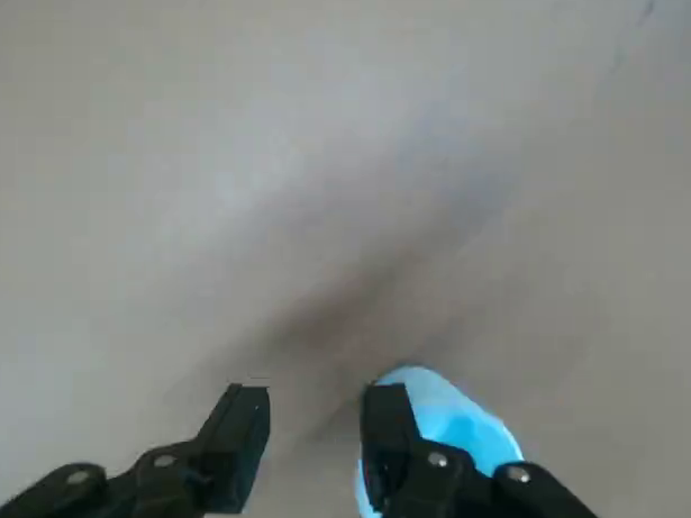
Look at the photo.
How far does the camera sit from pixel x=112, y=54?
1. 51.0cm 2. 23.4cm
2. 23.4cm

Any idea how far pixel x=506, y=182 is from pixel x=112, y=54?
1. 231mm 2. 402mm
1. 231mm

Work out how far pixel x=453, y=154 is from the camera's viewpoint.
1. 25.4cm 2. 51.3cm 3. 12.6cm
1. 25.4cm

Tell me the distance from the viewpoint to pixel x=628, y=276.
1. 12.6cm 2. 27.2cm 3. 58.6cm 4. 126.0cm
2. 27.2cm

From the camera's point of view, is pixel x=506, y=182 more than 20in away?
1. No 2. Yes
1. No

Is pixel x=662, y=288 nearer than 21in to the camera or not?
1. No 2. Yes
2. Yes

